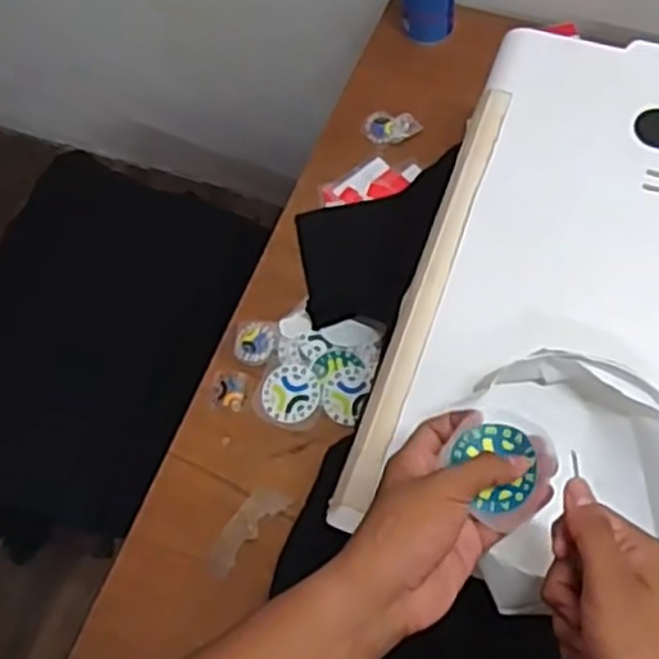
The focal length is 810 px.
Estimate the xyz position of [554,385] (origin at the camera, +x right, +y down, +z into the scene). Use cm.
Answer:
(17.6, 4.3, 61.8)

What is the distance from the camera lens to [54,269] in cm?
116.3

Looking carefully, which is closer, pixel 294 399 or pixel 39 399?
pixel 294 399

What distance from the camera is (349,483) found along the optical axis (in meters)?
0.641

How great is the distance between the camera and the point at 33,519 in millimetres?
1147

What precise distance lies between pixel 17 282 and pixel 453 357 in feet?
2.379

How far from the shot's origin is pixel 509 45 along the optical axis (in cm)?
77.1

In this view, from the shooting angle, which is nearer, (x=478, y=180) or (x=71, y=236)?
(x=478, y=180)

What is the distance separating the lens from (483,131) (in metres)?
0.728

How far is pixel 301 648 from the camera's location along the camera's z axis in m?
0.437

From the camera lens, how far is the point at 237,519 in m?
0.770

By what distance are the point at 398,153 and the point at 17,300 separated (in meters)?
0.577

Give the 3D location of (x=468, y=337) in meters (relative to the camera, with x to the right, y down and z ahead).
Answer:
(0.116, 0.006, 0.661)

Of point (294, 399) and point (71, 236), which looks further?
point (71, 236)

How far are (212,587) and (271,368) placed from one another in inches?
8.61

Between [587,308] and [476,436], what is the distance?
0.663ft

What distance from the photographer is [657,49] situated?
2.447 feet

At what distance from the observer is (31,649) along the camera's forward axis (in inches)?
61.26

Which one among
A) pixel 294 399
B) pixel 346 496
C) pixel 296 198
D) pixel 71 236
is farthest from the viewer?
pixel 71 236

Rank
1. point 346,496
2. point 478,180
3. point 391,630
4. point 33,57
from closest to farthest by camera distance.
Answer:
1. point 391,630
2. point 346,496
3. point 478,180
4. point 33,57

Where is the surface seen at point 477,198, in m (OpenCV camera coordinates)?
(0.131, -0.116, 0.696)

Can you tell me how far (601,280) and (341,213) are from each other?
331 millimetres

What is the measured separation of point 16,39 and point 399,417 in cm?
161.7
